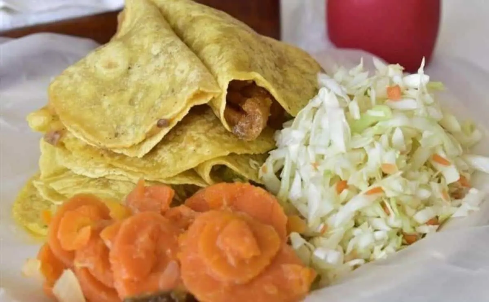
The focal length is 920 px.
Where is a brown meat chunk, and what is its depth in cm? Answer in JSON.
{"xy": [251, 109], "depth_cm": 42.5}
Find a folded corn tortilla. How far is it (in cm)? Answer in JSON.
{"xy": [158, 161], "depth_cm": 42.3}
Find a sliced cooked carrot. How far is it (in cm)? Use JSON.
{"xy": [241, 203], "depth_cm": 40.6}
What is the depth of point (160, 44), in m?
0.446
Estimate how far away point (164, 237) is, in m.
0.383
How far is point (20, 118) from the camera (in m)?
0.537
